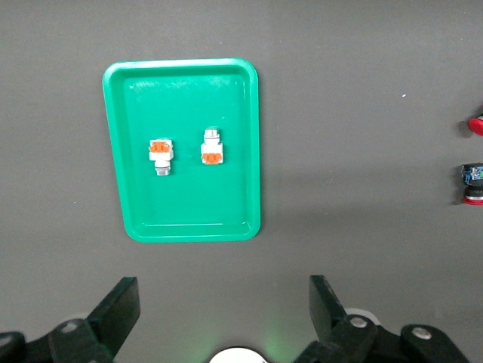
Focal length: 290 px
Is the green tray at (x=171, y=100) right of the gripper or left of it? Reply in plain English.
Left, no doubt.
Is the green tray beyond where the jaws end up after a 8 inches advance along their pointing direction? True or false?
true
Tell me whether the hand should shift up or down, as the wrist camera sees it, to point at the green tray. Reply in plain English.
I'd say up.
